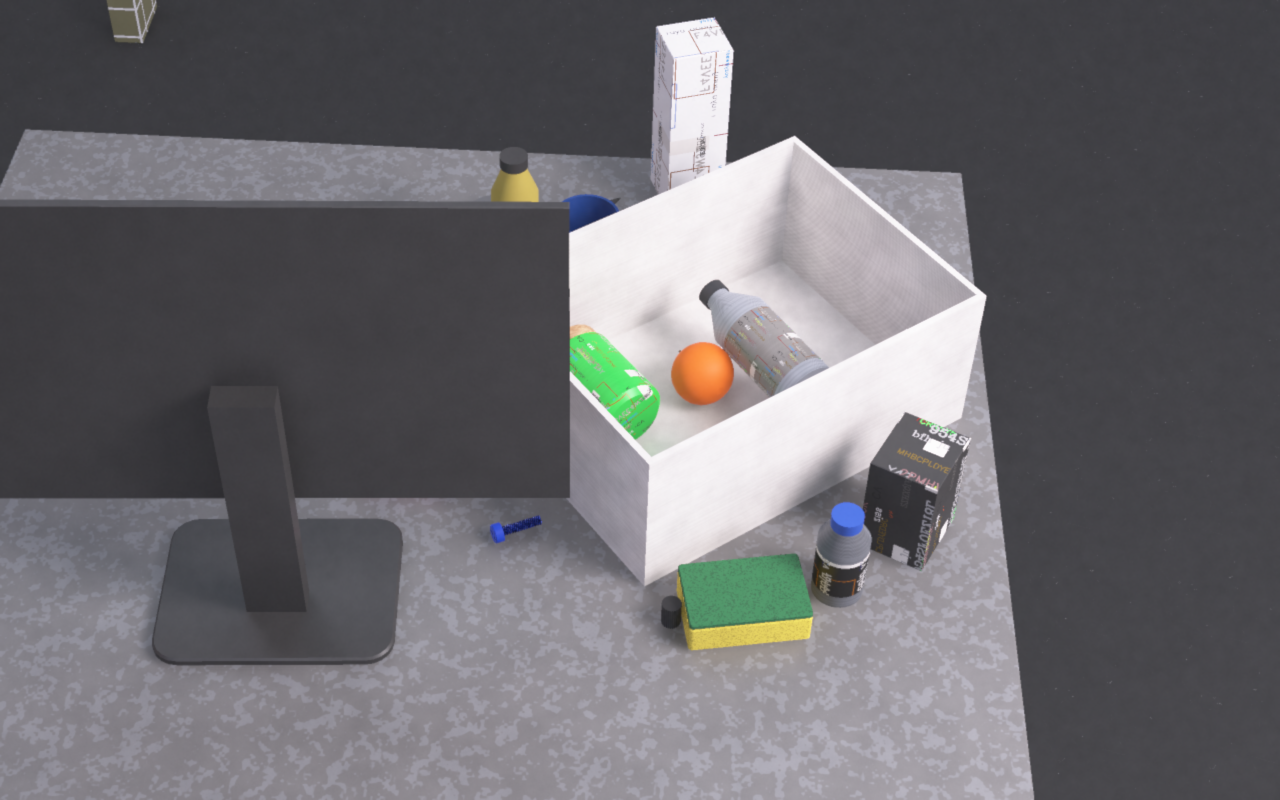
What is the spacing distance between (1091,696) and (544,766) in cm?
111.5

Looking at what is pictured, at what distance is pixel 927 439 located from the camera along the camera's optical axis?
71.24 inches

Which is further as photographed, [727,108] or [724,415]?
[727,108]

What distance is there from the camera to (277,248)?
1.502 metres

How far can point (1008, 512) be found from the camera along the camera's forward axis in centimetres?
278.6

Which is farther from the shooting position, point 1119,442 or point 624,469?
point 1119,442

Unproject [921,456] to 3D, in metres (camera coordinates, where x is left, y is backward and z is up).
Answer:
(-0.262, -1.794, -0.052)

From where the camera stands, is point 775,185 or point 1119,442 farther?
point 1119,442

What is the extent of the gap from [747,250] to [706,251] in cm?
6.3

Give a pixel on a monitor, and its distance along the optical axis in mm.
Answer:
(283, 391), 1614 mm

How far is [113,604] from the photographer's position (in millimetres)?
1796

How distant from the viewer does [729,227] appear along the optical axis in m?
2.060

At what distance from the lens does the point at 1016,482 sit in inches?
111.33

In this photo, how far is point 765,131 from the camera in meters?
3.400

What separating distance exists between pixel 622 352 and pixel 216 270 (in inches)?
24.26

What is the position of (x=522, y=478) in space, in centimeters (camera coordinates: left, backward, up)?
(10.3, -169.8, -6.9)

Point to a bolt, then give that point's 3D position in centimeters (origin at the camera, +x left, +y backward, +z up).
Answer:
[512, 528], at (12.3, -185.6, -12.4)

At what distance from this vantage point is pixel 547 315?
1560mm

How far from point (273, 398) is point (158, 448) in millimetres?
134
